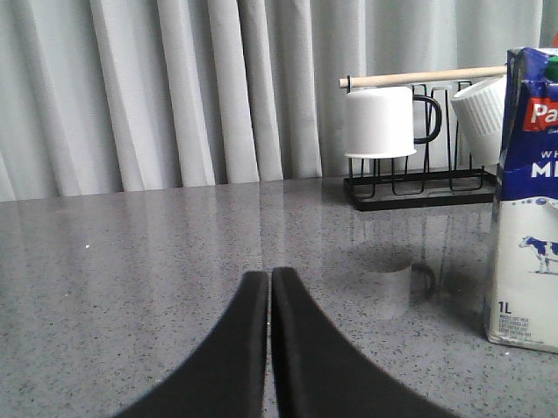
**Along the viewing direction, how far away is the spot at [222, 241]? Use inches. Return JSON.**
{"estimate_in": 20.7}

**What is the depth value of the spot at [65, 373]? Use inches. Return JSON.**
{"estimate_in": 12.4}

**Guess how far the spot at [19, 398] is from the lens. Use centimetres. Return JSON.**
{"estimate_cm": 29.6}

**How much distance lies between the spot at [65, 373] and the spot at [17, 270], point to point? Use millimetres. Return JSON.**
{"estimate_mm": 227}

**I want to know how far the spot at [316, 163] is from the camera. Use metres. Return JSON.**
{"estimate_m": 0.789}

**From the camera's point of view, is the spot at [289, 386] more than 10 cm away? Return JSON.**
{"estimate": false}

